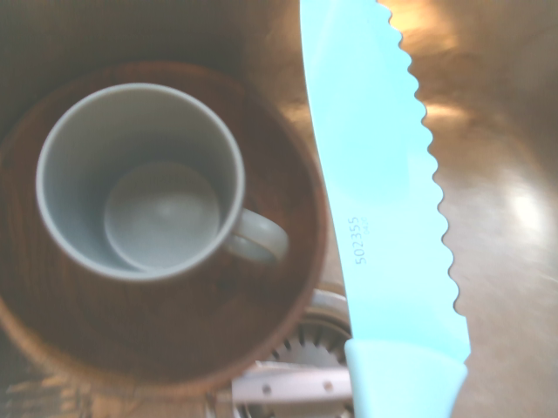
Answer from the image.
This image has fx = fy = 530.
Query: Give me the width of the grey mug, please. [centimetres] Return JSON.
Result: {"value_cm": 9.1}
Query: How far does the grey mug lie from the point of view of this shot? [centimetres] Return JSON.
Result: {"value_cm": 30.9}
